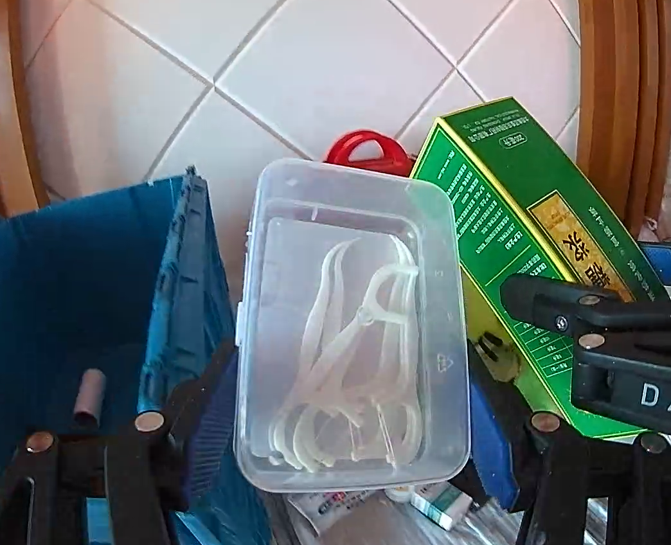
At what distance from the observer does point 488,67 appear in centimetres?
76.2

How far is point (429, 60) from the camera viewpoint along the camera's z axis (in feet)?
2.467

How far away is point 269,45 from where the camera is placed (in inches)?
27.51

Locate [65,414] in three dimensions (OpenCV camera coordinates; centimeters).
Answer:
(-44.6, 24.7, 51.6)

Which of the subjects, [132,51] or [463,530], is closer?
[463,530]

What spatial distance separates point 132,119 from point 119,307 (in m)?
0.389

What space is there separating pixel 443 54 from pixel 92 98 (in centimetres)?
77.0

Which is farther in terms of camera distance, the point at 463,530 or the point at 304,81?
the point at 304,81

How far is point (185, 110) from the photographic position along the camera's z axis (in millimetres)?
726

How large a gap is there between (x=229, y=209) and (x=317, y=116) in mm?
288

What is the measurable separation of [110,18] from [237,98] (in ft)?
1.115

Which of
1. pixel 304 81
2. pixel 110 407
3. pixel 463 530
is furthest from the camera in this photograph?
pixel 304 81

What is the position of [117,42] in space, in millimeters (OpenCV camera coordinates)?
(-449, -456, 613)

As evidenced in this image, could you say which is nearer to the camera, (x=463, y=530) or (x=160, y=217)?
(x=463, y=530)

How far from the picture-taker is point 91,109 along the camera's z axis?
0.673 m

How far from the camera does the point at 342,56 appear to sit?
732 mm

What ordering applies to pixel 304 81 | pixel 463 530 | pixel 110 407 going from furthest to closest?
1. pixel 304 81
2. pixel 110 407
3. pixel 463 530

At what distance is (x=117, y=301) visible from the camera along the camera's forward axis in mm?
657

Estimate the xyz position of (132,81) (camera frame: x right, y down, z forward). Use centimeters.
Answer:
(-42.1, -38.3, 66.5)

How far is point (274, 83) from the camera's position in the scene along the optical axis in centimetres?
74.5

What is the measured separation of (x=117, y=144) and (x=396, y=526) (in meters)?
0.853

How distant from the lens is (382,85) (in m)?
0.774

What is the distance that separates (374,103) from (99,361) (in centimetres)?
76.8
